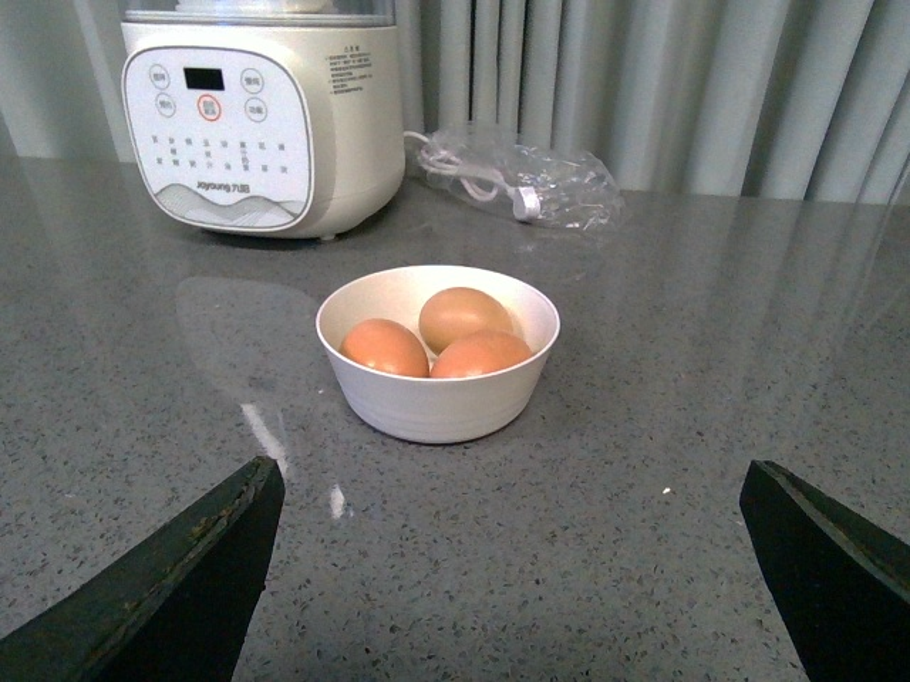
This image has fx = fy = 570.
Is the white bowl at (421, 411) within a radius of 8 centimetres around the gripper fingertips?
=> no
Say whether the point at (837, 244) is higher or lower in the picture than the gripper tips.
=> higher
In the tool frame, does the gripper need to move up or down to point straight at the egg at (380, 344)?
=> down
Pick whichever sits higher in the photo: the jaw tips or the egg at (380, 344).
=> the egg at (380, 344)
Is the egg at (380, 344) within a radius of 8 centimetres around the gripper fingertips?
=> no
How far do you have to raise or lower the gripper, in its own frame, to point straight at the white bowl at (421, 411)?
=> 7.7 centimetres down
